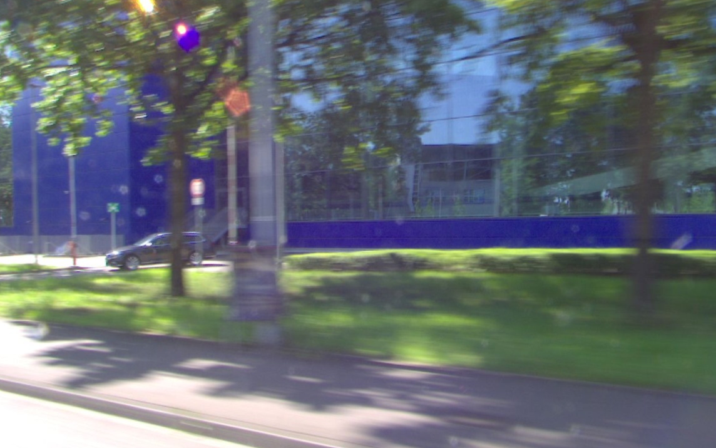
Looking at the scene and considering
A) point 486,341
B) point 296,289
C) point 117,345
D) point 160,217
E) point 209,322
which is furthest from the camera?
point 160,217

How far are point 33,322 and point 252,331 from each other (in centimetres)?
436

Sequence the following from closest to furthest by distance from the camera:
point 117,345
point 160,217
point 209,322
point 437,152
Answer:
point 117,345 → point 209,322 → point 437,152 → point 160,217

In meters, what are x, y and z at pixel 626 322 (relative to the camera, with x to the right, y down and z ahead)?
(3.89, 1.38, 8.96)

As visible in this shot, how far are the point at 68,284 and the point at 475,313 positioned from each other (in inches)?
449

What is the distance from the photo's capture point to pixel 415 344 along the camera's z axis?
278 inches

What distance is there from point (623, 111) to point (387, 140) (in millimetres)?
6164

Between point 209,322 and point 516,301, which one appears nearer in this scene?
point 209,322

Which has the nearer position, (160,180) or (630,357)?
(630,357)

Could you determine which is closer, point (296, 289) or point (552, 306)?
point (552, 306)

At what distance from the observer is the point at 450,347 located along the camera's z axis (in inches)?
278

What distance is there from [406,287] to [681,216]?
59.6 ft

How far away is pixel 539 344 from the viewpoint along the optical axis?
689 cm

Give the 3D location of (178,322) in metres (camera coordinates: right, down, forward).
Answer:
(-2.75, 1.44, 9.29)

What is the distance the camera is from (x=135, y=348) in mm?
7698

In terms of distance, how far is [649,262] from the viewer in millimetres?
9004

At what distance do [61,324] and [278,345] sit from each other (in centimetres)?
435

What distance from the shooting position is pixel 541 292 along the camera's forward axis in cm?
1337

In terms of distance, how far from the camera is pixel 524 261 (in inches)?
655

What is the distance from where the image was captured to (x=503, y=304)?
12.5 m

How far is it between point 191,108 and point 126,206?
81.0ft

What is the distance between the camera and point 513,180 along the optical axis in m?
47.4

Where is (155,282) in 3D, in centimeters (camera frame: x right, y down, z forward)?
(-590, 165, 1774)
